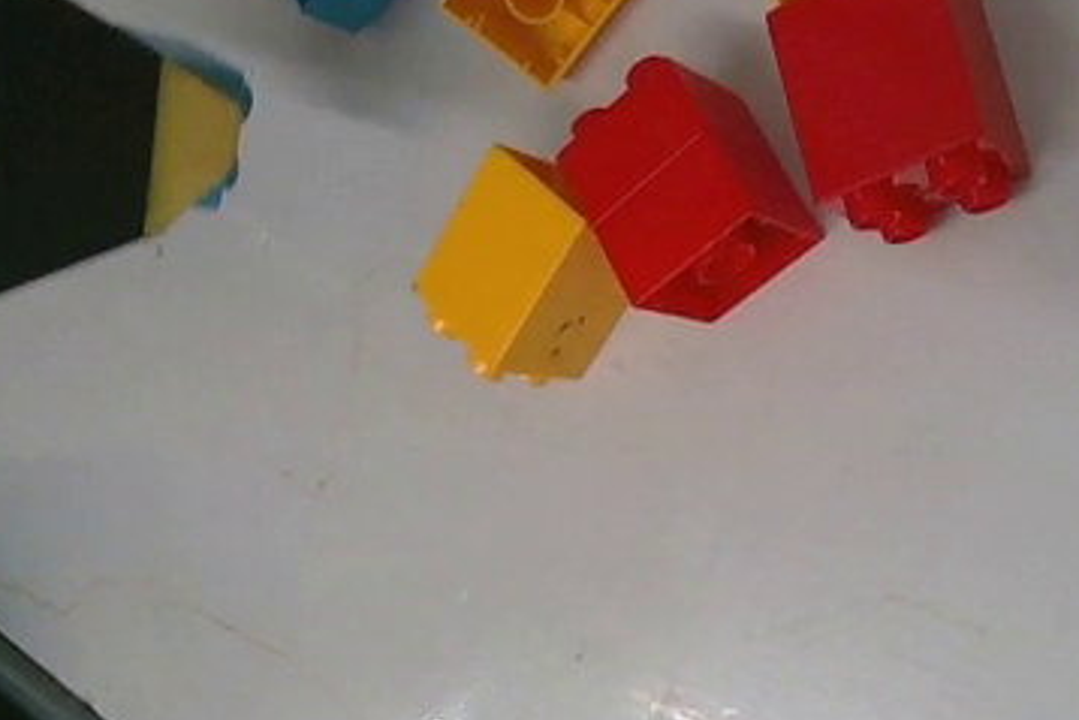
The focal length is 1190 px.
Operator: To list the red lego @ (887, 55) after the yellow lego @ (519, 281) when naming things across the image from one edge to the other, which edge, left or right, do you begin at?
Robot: Left.
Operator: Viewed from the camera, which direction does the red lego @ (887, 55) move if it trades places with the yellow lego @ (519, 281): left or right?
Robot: Left.
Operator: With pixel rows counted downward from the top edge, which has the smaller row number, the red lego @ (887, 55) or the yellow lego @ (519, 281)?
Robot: The red lego.
